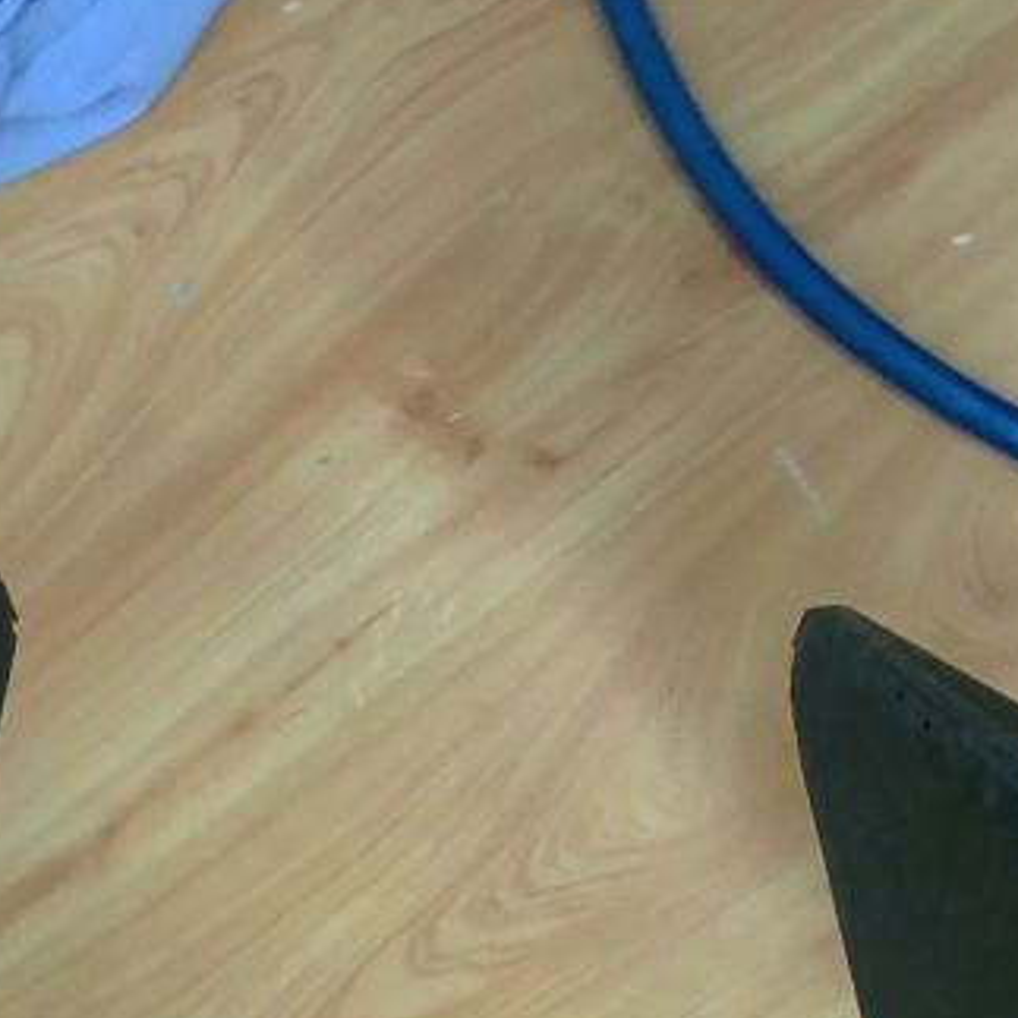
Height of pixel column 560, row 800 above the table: 0.0 cm
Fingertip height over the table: 21.5 cm
